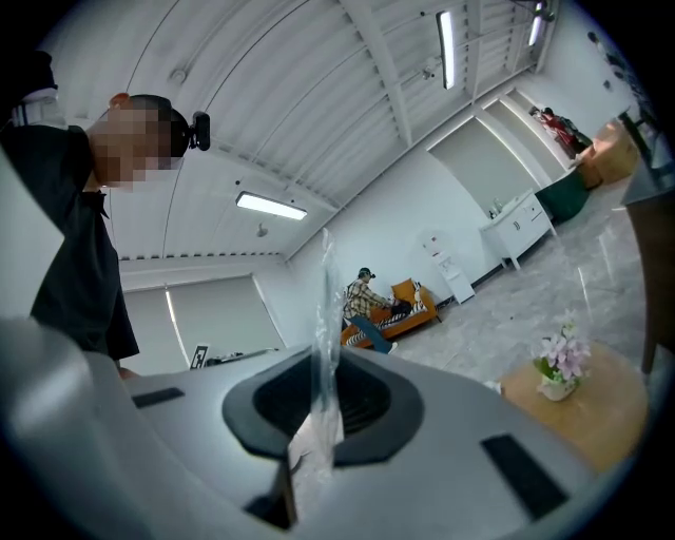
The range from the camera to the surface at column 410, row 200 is 265 centimeters.
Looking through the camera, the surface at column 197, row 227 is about 189 centimeters away.
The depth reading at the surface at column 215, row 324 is 232 centimeters.
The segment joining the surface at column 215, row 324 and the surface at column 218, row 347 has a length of 40 centimeters.
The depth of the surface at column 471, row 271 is 218 centimeters.
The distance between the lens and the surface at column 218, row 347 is 216 centimeters.
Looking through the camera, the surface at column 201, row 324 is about 214 centimeters away.
